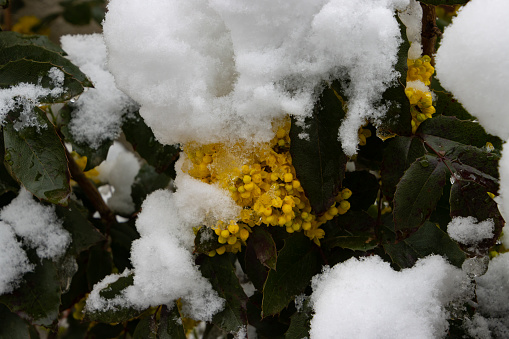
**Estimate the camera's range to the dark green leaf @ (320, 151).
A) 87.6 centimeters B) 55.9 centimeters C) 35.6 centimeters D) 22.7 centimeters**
C) 35.6 centimeters

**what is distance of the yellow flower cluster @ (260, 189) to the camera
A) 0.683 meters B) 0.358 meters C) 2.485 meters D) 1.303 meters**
B) 0.358 meters

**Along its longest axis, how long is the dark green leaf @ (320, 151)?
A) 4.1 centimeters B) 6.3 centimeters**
B) 6.3 centimeters

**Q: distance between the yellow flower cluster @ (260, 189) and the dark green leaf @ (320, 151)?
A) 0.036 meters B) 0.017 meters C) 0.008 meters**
A) 0.036 meters

